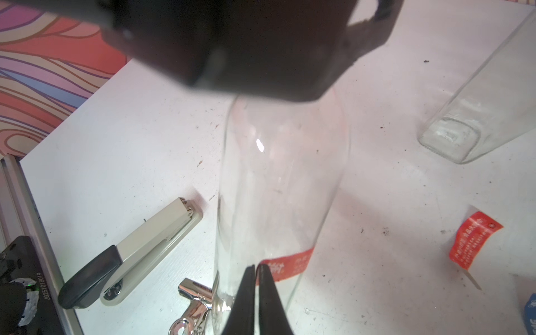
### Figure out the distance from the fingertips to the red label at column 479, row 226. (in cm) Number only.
23.6

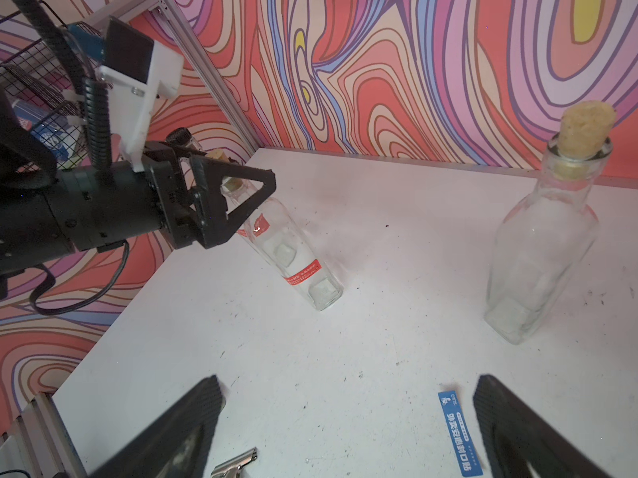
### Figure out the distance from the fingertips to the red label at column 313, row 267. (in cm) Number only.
28.7

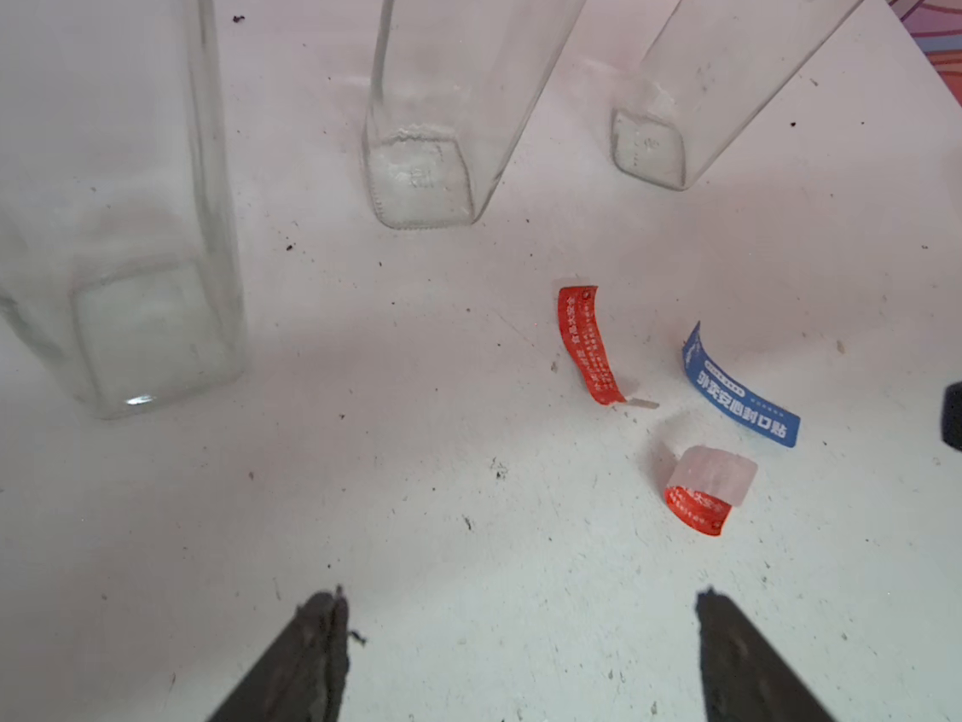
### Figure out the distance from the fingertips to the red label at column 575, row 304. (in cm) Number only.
19.2

